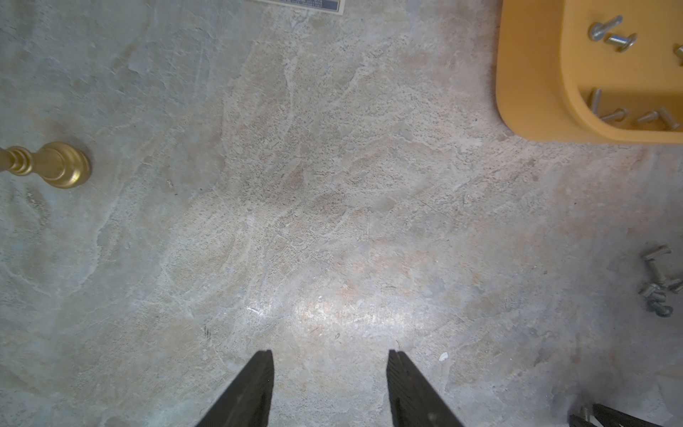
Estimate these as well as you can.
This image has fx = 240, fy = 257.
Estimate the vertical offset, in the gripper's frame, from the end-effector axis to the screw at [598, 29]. Looks like 12.9 cm up.
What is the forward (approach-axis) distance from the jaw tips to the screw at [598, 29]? About 16.1 cm, forward only.
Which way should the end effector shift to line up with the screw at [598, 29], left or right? The answer is right.
